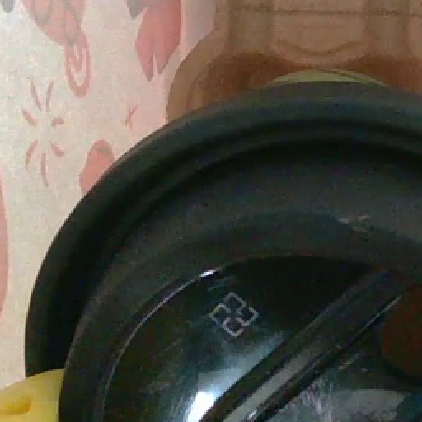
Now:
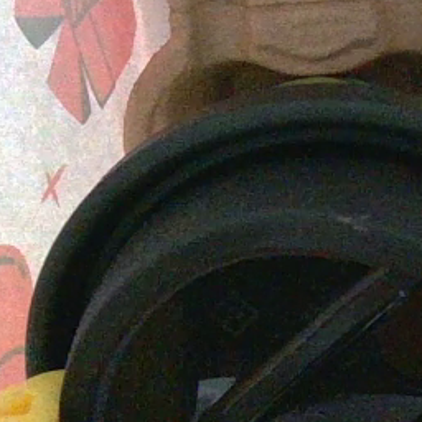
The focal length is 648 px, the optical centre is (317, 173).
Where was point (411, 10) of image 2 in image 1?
[389, 24]
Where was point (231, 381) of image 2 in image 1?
moved
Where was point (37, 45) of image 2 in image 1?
[133, 17]
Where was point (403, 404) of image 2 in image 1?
moved
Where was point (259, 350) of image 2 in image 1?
moved
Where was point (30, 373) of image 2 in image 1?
on the gripper
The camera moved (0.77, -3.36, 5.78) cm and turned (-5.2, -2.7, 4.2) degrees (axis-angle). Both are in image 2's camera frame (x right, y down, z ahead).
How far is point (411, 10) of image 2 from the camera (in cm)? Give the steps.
In image 1: (389, 24)
Lens distortion: small
Corrected for the turn = (389, 24) rotated by (5.2, 2.7, -4.2) degrees = (409, -47)
Parallax in y = -47 - 10 = -57 px
Pixels from centre = -47 - 173 = -220 px
Depth = (focal length * move down - pixels from centre * move ahead) / parallax = (648 * (-3.36) - (-220) * 5.78) / (-57) = (-2177.28 - (-1271.6)) / (-57) = -905.68 / (-57) = 15.9 cm
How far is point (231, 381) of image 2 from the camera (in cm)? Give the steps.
In image 1: it moved, so can't triangulate
Estimated depth ~ 8.2 cm
